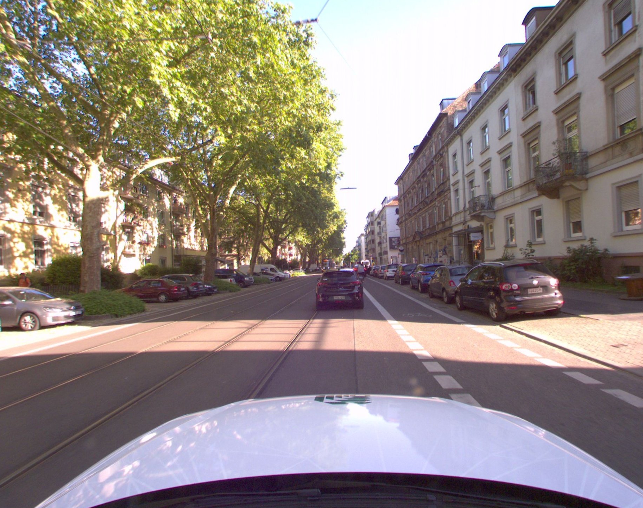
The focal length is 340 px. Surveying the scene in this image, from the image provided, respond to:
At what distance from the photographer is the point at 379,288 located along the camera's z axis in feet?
73.0

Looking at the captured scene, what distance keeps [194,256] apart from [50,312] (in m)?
39.6

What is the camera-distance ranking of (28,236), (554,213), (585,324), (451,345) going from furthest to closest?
1. (28,236)
2. (554,213)
3. (585,324)
4. (451,345)

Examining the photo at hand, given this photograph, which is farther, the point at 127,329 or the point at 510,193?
the point at 510,193

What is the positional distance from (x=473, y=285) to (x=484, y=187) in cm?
1674

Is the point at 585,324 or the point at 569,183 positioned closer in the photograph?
the point at 585,324

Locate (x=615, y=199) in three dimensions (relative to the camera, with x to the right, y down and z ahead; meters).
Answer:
(11.19, -2.05, 12.48)

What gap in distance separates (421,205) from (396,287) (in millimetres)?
23149

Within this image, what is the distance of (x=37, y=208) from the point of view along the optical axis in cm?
2585

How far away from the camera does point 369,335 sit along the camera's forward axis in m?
7.46

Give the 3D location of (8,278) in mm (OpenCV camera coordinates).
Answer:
(-18191, 1432, 20892)

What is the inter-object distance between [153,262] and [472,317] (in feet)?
127

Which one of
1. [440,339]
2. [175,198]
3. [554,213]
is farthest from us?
[175,198]

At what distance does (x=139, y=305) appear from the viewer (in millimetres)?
15939

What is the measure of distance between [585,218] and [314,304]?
12091 mm

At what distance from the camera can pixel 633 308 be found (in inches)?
327

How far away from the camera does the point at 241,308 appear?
46.8ft

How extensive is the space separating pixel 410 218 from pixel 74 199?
130ft

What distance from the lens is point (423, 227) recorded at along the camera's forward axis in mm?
42447

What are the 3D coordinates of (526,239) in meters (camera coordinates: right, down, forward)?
(11.70, -0.82, 18.88)

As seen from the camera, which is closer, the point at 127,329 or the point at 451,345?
the point at 451,345

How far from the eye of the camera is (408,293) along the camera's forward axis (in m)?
18.3

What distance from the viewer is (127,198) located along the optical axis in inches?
1399
